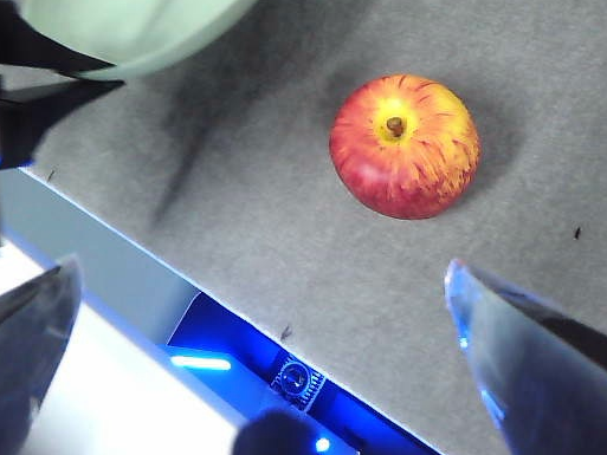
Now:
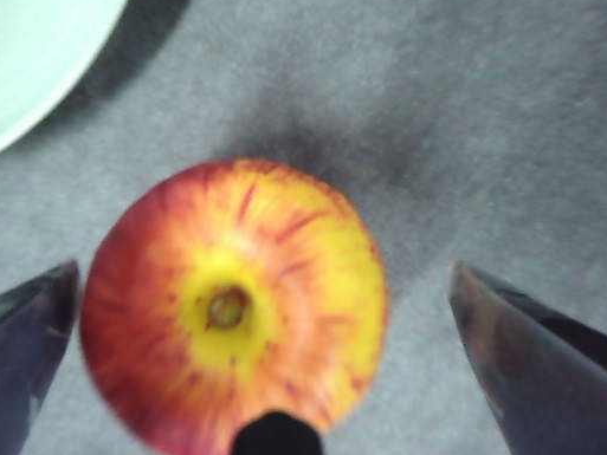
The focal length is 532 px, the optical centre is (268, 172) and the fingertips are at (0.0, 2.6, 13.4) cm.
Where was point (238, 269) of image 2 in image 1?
[399, 108]
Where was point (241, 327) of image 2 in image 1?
[402, 134]
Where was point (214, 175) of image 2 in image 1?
[387, 77]
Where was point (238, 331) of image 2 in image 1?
[400, 135]
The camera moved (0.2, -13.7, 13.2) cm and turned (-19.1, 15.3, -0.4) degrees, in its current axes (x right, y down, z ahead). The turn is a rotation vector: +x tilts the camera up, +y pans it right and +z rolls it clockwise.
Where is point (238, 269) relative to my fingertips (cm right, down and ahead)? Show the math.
Same point in image 1: (399, 108)
Lens distortion: small
Without the rotation = (399, 108) rotated by (19.1, -15.3, 0.4) degrees = (260, -82)
Disparity in y = -82 - 269 = -351 px
Pixels from centre = -82 - 172 = -254 px
Depth = (focal length * move down - pixels from centre * move ahead) / disparity = (532 * (-13.7) - (-254) * 13.2) / (-351) = (-7288.4 - (-3352.8)) / (-351) = -3935.6 / (-351) = 11.2 cm
Right of the camera = (x - centre x) * depth / focal length = (238 - 268) * 11.2 / 532 = -0.6 cm
Down from the camera = (y - centre y) * depth / focal length = (269 - 172) * 11.2 / 532 = 2.0 cm
From the fingertips = (right, down, depth) - fingertips = (-0.6, 2.0, 11.2) - (0.0, 2.6, 13.4) = (-0.6, -0.6, -2.2) cm
Between the fingers? maybe
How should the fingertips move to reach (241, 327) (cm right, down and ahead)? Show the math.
Same point in image 1: (402, 134)
Lens distortion: small
Without the rotation = (402, 134) rotated by (19.1, -15.3, 0.4) degrees = (262, -52)
Disparity in y = -52 - 327 = -379 px
Pixels from centre = -52 - 172 = -224 px
Depth = (focal length * move down - pixels from centre * move ahead) / disparity = (532 * (-13.7) - (-224) * 13.2) / (-379) = (-7288.4 - (-2956.8)) / (-379) = -4331.6 / (-379) = 11.4 cm
Right of the camera = (x - centre x) * depth / focal length = (241 - 268) * 11.4 / 532 = -0.6 cm
Down from the camera = (y - centre y) * depth / focal length = (327 - 172) * 11.4 / 532 = 3.3 cm
From the fingertips = (right, down, depth) - fingertips = (-0.6, 3.3, 11.4) - (0.0, 2.6, 13.4) = (-0.6, 0.7, -2.0) cm
Between the fingers? yes
